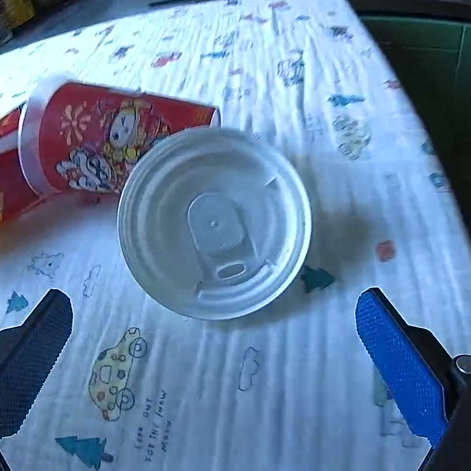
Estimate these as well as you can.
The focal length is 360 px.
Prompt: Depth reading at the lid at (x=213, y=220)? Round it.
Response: 19 centimetres

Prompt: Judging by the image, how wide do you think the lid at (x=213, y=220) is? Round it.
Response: 10 centimetres

